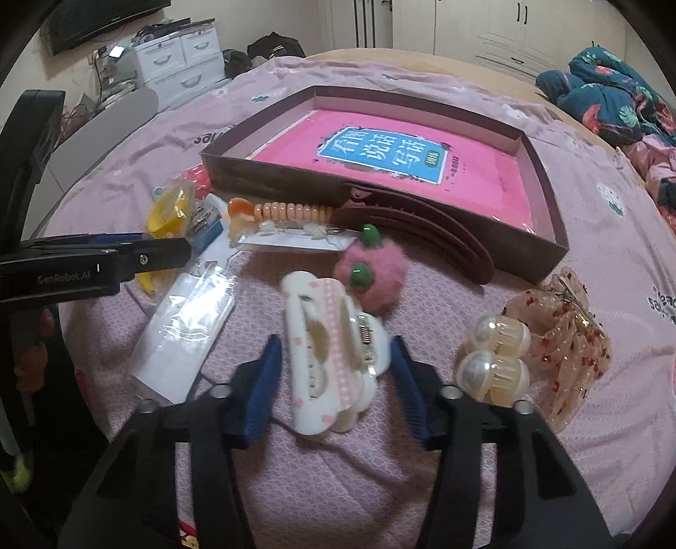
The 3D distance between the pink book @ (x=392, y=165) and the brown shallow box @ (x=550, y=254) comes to 15.9 centimeters.
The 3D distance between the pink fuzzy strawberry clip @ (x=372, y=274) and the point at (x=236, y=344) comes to 8.0 centimeters.
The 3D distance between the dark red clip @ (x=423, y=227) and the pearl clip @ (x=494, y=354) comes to 8.3 centimeters.
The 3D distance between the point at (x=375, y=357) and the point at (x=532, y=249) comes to 12.0 centimeters.
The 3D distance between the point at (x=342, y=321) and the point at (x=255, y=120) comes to 25.4 centimeters.
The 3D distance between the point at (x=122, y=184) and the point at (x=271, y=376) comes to 34.4 centimeters.
